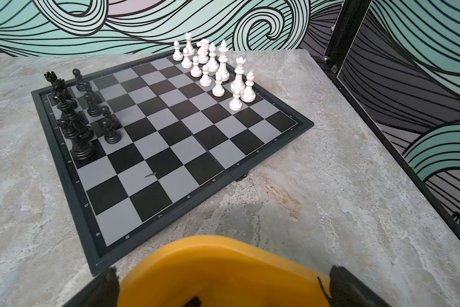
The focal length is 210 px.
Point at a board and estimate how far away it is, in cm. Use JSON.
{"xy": [190, 146], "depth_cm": 23.3}
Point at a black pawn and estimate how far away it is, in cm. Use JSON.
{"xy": [112, 134], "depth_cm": 23.0}
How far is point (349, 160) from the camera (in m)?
0.25
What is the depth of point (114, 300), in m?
0.09
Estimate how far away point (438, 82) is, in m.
0.27
